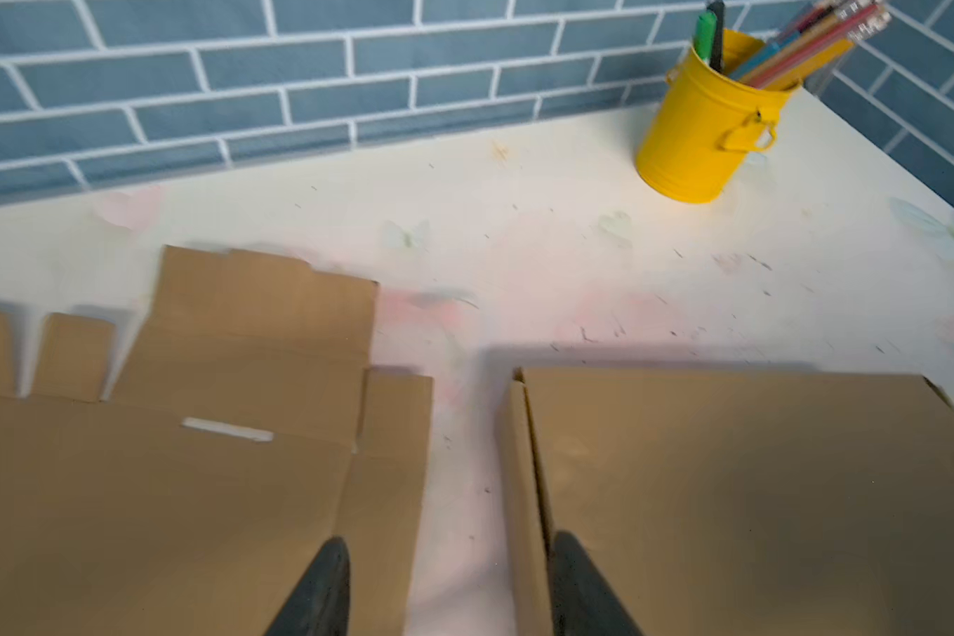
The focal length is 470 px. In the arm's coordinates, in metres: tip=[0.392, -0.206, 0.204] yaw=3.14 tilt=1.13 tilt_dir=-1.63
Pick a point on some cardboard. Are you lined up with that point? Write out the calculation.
Cardboard: pixel (44, 527)
Going straight down, the gripper lands at: (392, 631)
Error right in the image ≈ -0.193 m
Error up in the image ≈ 0.045 m
Image right, in the arm's axes = (cos(yaw), sin(yaw)) = (cos(3.14), sin(3.14)) = (-1.000, 0.002)
Image up, in the arm's axes = (-sin(yaw), cos(yaw)) = (-0.002, -1.000)
Move = error right * image right + error up * image up = -0.193 * (-1.000, 0.002) + 0.045 * (-0.002, -1.000) = (0.193, -0.045) m
Goal = tip + move = (0.392, -0.206) + (0.193, -0.045) = (0.585, -0.251) m
Distance to move = sqrt(0.193^2 + (-0.045)^2) = 0.198 m
Lined up (within 0.02 m)? 0.198 >= 0.02, so no
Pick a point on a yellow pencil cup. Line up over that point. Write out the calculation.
Yellow pencil cup: pixel (713, 121)
Going straight down, the gripper lands at: (392, 631)
Error right in the image ≈ 0.251 m
Error up in the image ≈ 0.331 m
Image right, in the arm's axes = (cos(yaw), sin(yaw)) = (cos(3.14), sin(3.14)) = (-1.000, 0.002)
Image up, in the arm's axes = (-sin(yaw), cos(yaw)) = (-0.002, -1.000)
Move = error right * image right + error up * image up = 0.251 * (-1.000, 0.002) + 0.331 * (-0.002, -1.000) = (-0.252, -0.330) m
Goal = tip + move = (0.392, -0.206) + (-0.252, -0.330) = (0.140, -0.536) m
Distance to move = sqrt((-0.252)^2 + (-0.330)^2) = 0.415 m
Already lined up (within 0.02 m)? 0.415 >= 0.02, so no
